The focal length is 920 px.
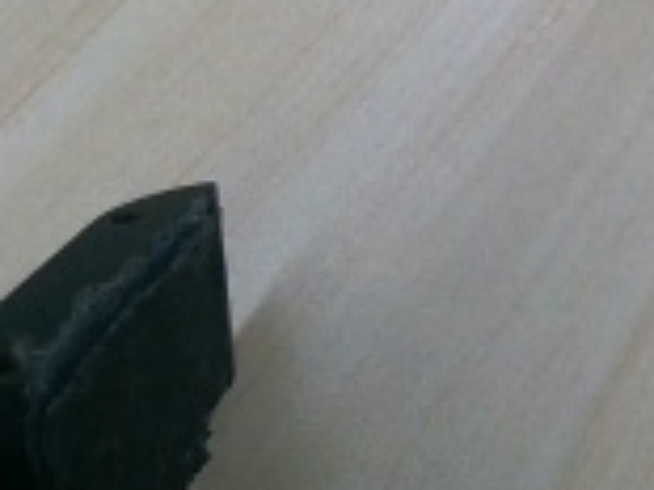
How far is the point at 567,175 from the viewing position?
0.111m

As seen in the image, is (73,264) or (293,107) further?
(293,107)

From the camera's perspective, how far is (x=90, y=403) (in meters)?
0.068

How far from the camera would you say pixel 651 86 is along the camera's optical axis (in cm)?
11.4

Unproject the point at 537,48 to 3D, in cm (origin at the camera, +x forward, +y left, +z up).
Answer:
(12.0, -2.9, 2.7)

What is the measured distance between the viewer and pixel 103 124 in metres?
0.125

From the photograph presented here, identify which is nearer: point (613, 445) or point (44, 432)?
point (44, 432)

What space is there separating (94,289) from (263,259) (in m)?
0.043

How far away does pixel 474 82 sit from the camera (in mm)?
119

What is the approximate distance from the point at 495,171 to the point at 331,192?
2.1 centimetres

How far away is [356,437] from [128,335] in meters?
0.038

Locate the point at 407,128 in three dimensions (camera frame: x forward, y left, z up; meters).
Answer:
(0.118, -0.011, 0.015)

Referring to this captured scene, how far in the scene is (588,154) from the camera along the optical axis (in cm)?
11.2

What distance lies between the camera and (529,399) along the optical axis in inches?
3.97

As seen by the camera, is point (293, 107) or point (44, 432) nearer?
point (44, 432)

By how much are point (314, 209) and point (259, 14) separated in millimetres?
32

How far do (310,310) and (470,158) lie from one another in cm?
2.7

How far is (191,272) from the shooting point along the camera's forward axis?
82mm

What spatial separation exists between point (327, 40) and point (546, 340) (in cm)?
5.1

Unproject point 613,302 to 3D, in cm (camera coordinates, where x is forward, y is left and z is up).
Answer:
(10.4, -3.4, -0.7)

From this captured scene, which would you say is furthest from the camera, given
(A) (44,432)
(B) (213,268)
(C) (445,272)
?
(C) (445,272)

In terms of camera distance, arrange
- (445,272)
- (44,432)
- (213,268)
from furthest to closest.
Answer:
(445,272) → (213,268) → (44,432)

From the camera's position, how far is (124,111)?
4.95 inches
